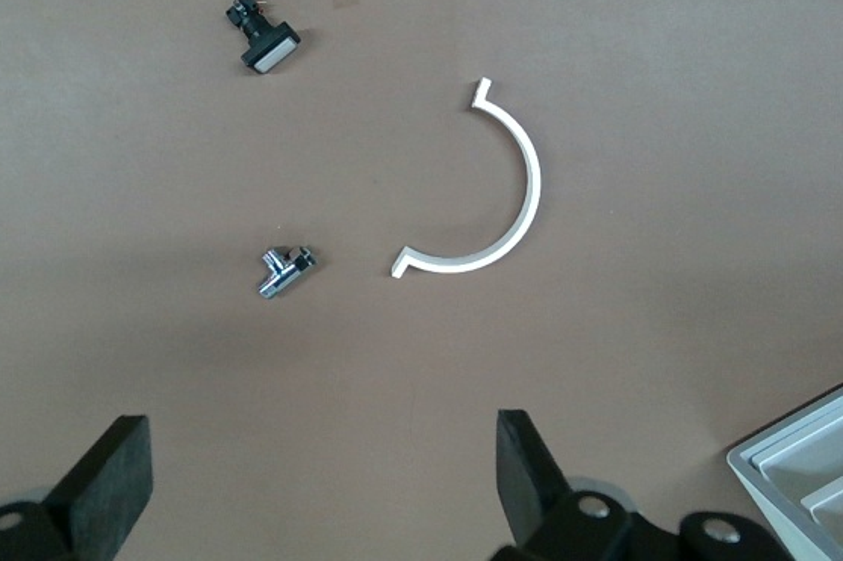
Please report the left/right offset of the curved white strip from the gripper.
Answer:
For the curved white strip: 2.1 in to the right.
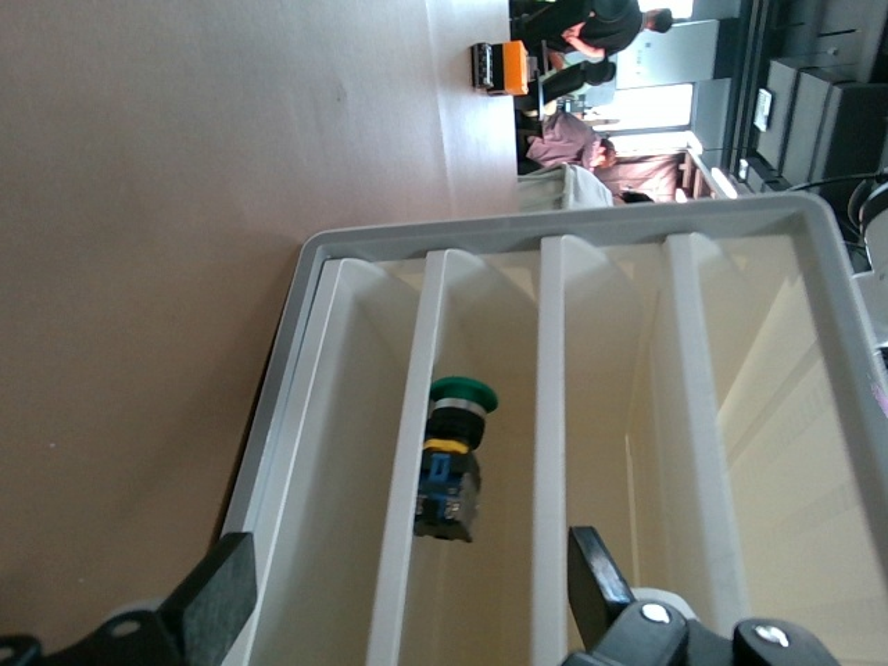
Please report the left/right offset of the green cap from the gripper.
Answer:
For the green cap: 0.4 in to the right.
